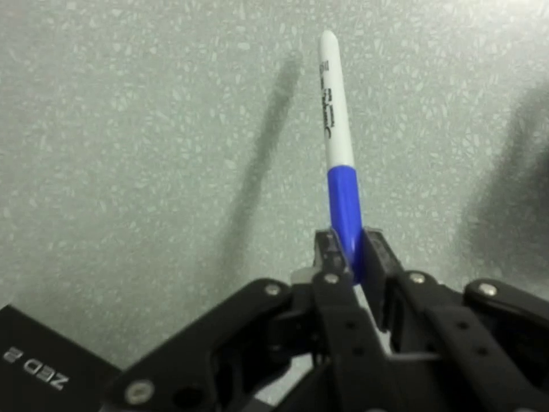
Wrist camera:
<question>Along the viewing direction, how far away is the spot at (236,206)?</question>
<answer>Roughly 0.293 m.</answer>
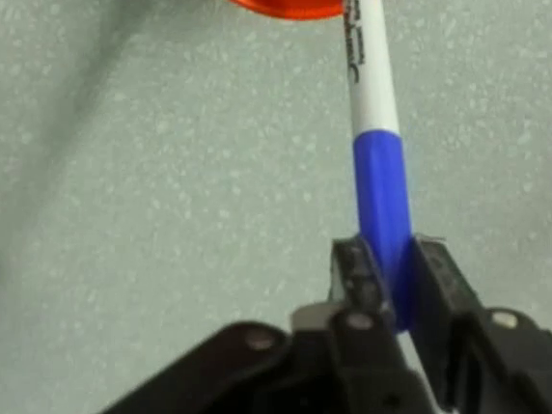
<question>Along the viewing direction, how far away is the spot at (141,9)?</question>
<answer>Roughly 0.332 m.</answer>
